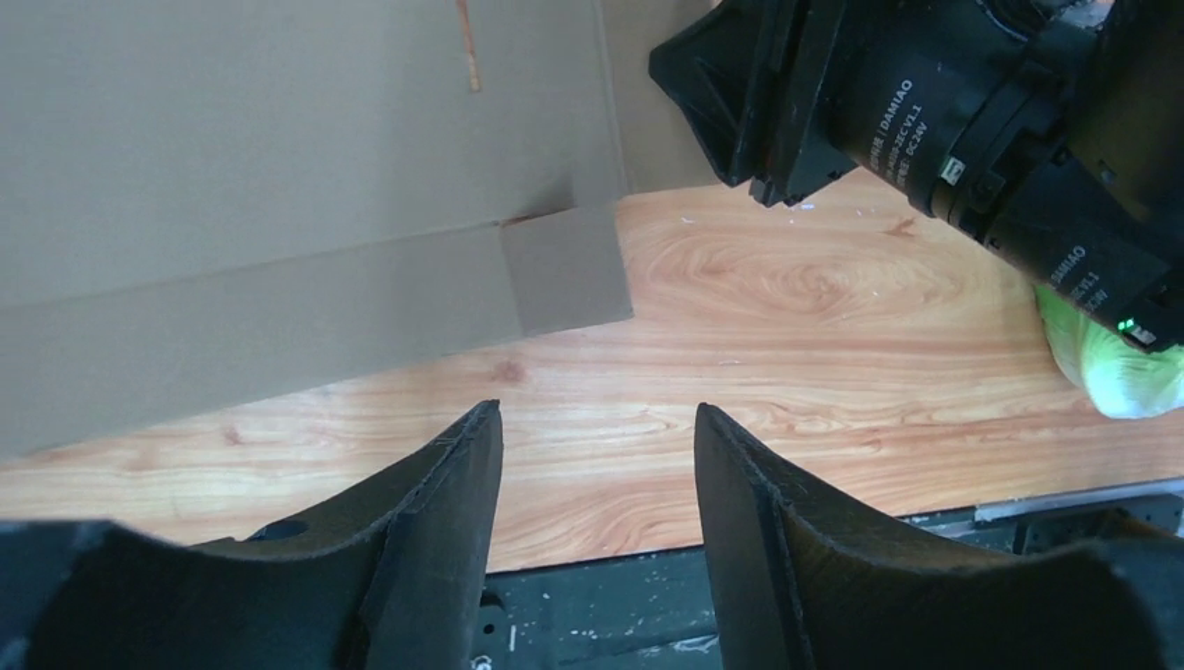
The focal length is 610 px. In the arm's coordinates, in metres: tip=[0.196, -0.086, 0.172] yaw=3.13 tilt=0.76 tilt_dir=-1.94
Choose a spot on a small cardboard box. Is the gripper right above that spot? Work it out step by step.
Small cardboard box: pixel (277, 161)
Spot straight below the gripper: (496, 317)
Offset right in the picture ≈ -0.093 m
Offset up in the picture ≈ 0.072 m
Picture right, in the arm's axes = (cos(yaw), sin(yaw)) = (cos(3.13), sin(3.13)) = (-1.000, 0.012)
Picture up, in the arm's axes = (-sin(yaw), cos(yaw)) = (-0.012, -1.000)
Move = offset right × picture right + offset up × picture up = -0.093 × (-1.000, 0.012) + 0.072 × (-0.012, -1.000) = (0.092, -0.073) m
Goal = tip + move = (0.196, -0.086) + (0.092, -0.073) = (0.288, -0.159) m
Distance to move = √(0.092² + (-0.073)²) = 0.117 m
Lined up (within 0.02 m)? 0.117 ≥ 0.02, so no
